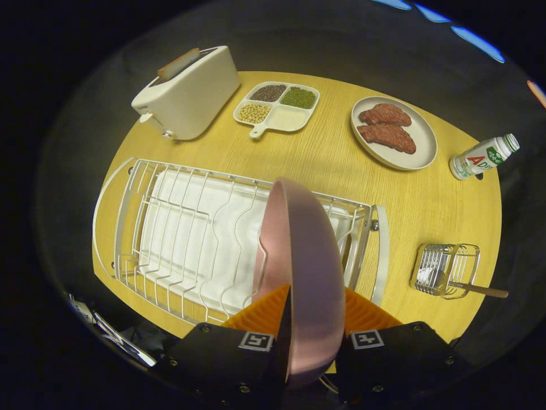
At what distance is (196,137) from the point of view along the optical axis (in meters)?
0.365

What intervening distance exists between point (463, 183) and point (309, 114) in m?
0.398

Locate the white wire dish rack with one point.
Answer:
(183, 228)

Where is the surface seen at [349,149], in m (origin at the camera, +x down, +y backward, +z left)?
(-0.120, -0.309, -0.136)

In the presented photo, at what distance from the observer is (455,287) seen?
0.495 ft

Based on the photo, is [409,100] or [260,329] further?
[409,100]

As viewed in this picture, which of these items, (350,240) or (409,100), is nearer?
(350,240)

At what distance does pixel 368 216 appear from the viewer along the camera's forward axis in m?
0.198

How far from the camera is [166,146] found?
14.77 inches

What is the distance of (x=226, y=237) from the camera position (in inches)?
11.46

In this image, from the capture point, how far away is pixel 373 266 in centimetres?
25.4

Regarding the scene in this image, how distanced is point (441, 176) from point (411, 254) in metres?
0.209

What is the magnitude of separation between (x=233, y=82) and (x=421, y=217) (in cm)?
52.4

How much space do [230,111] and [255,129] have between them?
0.381ft

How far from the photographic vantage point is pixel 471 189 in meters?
0.250

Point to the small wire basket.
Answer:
[447, 267]

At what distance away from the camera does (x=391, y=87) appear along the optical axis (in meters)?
0.324

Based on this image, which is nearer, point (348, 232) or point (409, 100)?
point (348, 232)

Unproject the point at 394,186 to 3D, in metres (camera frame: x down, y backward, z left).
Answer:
(-0.041, -0.280, -0.213)
